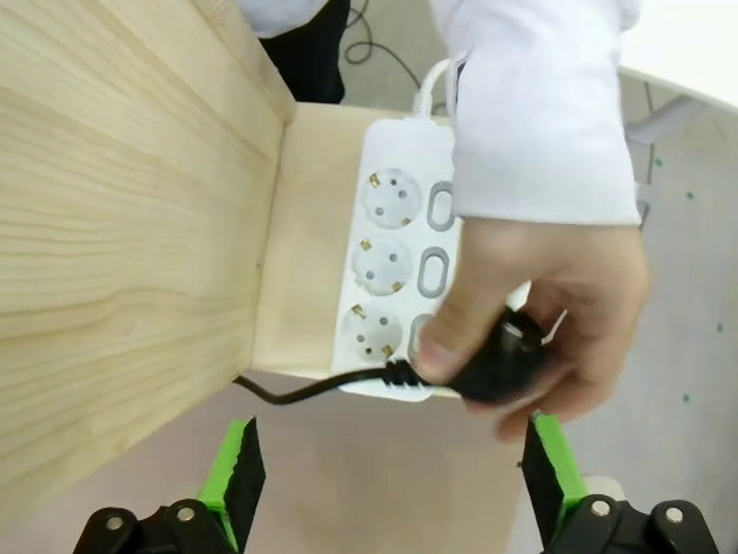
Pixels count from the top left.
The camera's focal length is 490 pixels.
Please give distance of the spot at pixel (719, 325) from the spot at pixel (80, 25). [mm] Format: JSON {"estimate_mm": 1598}
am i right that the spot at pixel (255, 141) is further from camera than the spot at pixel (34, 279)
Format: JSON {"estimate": true}
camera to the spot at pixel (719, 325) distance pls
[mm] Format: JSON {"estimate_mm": 1213}
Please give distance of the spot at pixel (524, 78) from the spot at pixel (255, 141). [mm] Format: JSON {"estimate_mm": 182}
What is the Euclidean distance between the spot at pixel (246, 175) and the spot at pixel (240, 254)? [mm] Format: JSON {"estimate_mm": 49}
